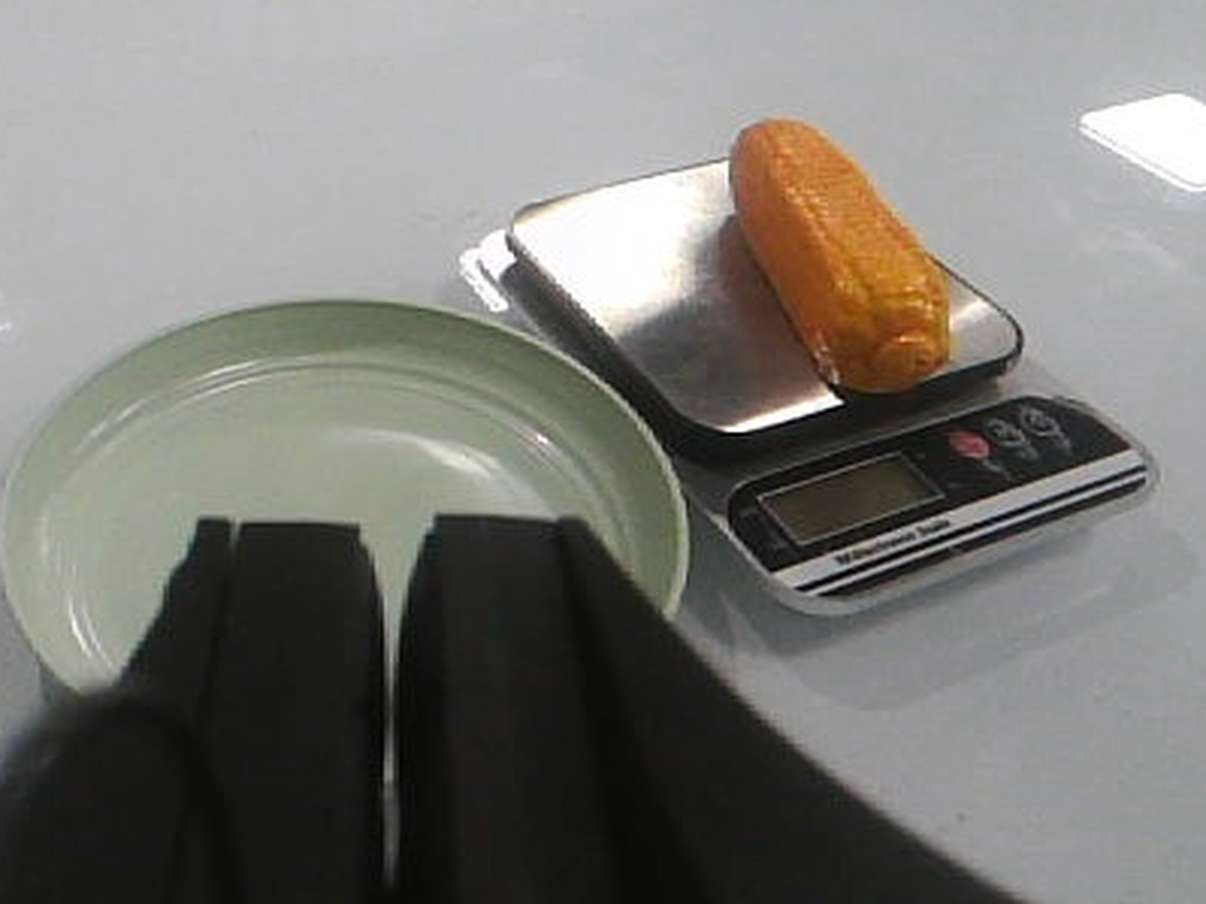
Q: What's the distance from my viewpoint to the plate at pixel (376, 415)? I need it in centimeters. Digits only.
A: 49.6
Q: What's the distance from my viewpoint to the corn? I need it in centimeters. Digits only.
A: 45.4
Q: What's the distance from my viewpoint to the scale? I need it in centimeters. Digits only.
A: 44.7
Q: narrower than 8.3 cm, the corn? Write 1 for yes and 0 for no.
A: 1
Q: What is the distance between the scale at pixel (853, 500) and the corn at pixel (853, 273), measured point to point? I need it in centimeters. Digits only.
A: 6.9
